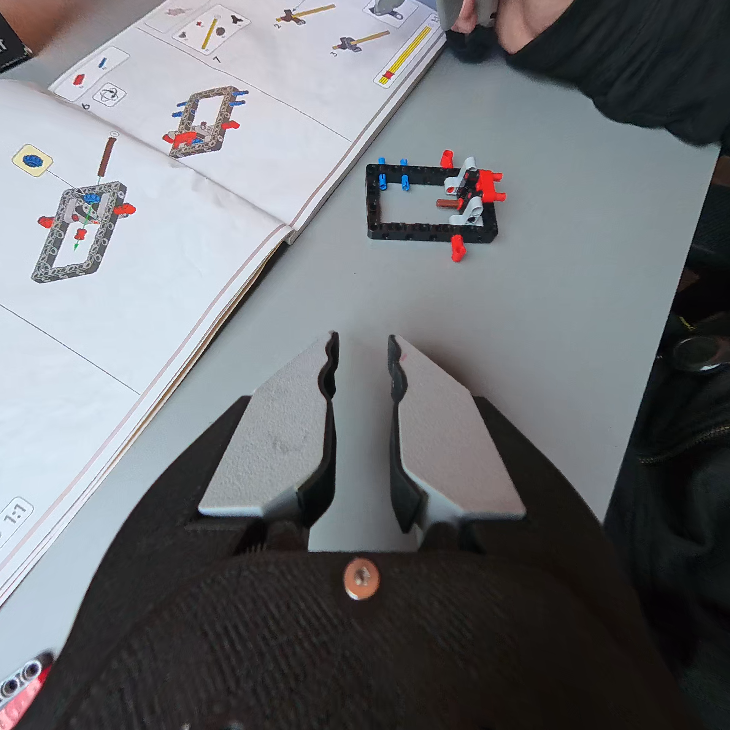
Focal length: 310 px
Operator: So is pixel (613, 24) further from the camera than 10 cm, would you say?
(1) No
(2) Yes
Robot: 2
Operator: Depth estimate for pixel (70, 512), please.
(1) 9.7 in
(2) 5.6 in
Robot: 2
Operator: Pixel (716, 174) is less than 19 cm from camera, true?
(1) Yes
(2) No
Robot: 2
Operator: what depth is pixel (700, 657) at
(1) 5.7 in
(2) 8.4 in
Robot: 1
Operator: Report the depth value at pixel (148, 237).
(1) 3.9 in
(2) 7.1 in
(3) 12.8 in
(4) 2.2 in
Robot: 2
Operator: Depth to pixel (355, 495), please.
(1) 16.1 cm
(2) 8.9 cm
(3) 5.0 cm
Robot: 1
